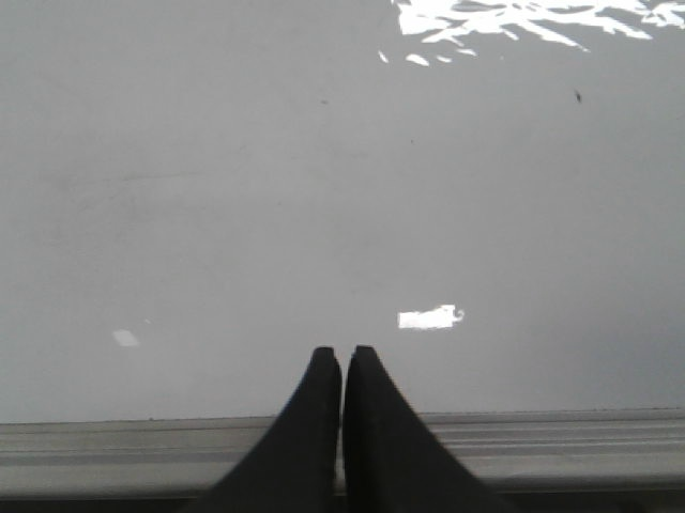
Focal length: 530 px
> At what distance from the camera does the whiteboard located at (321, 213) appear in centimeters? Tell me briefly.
17.2 centimeters, roughly.
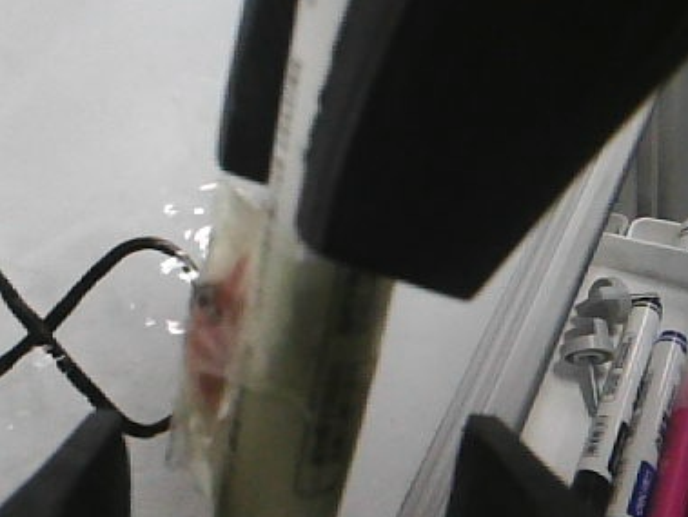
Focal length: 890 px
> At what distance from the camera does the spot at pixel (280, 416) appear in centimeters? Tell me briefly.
9.8 centimeters, roughly.
